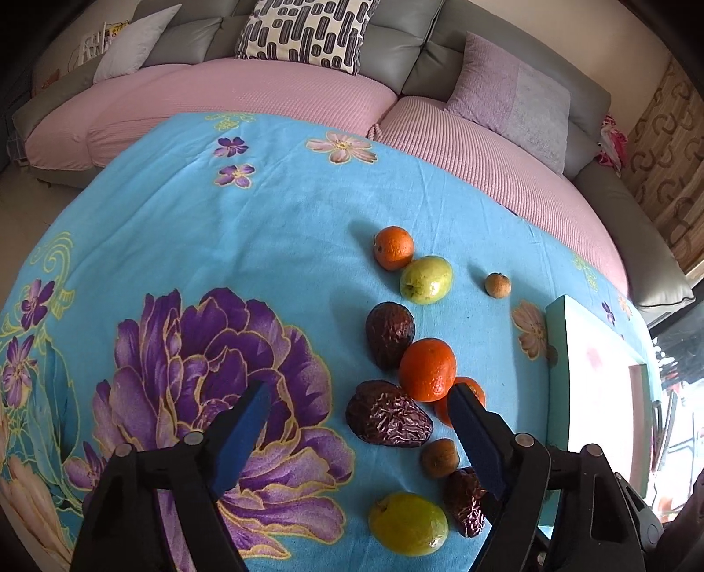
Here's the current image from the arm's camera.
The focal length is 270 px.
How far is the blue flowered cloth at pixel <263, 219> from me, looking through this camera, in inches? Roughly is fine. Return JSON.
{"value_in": 8}
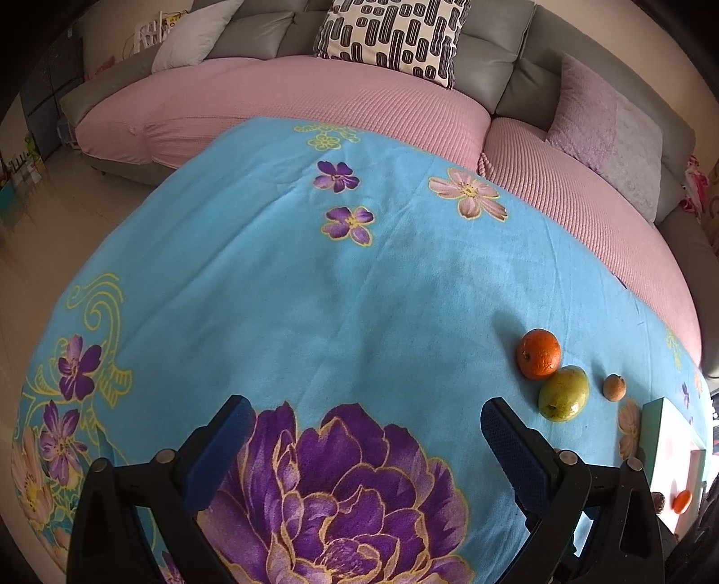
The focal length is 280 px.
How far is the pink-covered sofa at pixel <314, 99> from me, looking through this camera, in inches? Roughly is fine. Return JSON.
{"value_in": 13}
